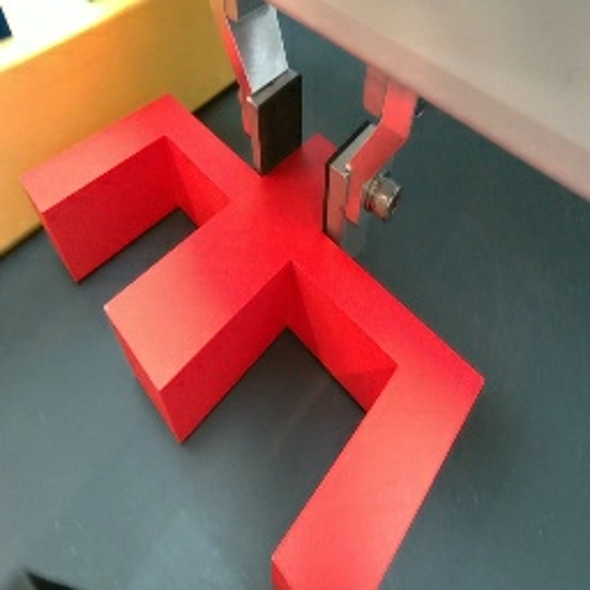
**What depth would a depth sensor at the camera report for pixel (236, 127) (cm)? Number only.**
20.6

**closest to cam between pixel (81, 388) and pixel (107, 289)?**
pixel (81, 388)

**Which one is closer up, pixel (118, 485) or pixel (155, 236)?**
pixel (118, 485)

